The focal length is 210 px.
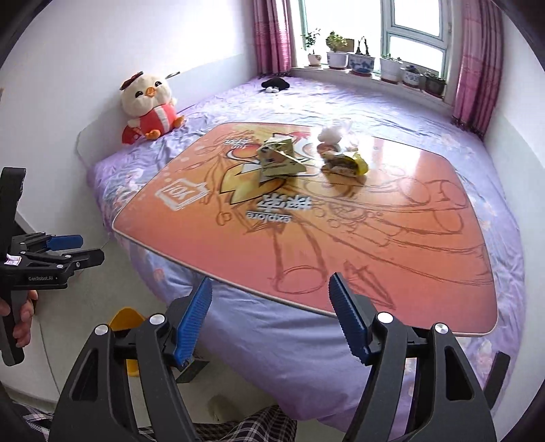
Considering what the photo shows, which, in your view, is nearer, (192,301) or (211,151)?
(192,301)

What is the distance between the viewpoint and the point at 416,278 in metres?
0.17

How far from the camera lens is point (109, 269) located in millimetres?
1081

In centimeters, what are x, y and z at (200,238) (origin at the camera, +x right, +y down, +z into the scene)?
(-8.4, 1.8, 23.6)

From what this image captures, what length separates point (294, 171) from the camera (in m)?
0.27

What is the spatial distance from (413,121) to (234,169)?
1327 millimetres

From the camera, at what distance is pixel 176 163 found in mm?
372

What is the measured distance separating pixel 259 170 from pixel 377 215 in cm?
18.6

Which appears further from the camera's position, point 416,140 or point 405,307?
point 416,140

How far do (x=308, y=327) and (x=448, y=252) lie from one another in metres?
0.29

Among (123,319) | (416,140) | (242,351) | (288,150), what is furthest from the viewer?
(416,140)

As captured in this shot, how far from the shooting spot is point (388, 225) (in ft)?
0.73

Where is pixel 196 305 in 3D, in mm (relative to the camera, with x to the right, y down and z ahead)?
(-36, 39, 89)

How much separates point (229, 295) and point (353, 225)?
32.5cm

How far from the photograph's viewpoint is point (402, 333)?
0.06m

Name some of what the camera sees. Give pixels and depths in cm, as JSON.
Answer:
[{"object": "orange folding table", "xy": [391, 245], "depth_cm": 20.4}, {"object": "yellow wrapper", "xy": [347, 163], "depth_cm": 27.9}]

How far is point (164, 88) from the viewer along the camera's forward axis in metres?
0.91

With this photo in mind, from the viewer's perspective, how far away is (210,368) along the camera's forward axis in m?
0.71
